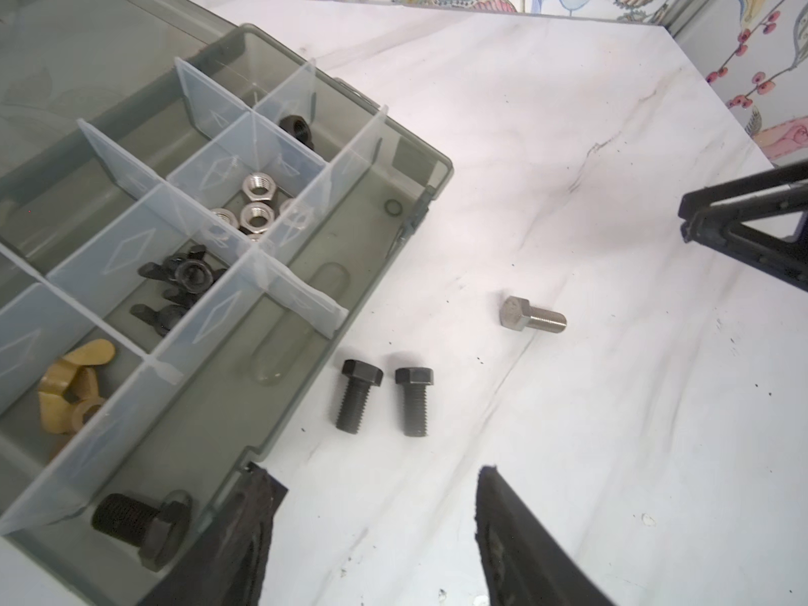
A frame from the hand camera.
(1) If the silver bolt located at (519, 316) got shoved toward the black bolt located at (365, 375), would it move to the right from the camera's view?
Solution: No.
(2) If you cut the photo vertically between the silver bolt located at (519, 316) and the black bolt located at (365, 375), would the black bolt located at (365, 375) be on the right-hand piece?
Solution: No.
